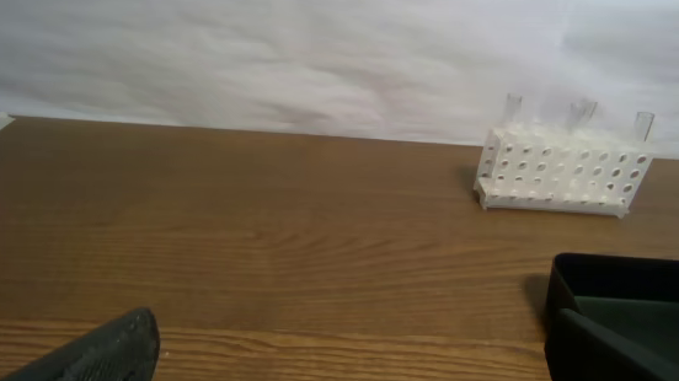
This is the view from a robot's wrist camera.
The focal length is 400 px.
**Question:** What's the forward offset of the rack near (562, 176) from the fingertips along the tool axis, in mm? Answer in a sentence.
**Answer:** The approach depth from the fingertips to the rack near (562, 176) is about 353 mm.

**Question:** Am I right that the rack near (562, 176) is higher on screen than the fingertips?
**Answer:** Yes.

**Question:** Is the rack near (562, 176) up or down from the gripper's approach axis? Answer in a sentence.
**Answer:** To aim directly at the rack near (562, 176), the end effector must shift, in its own frame, down.

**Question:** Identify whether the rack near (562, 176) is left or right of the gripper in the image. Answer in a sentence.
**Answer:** Relative to the end effector, the rack near (562, 176) falls on the right.

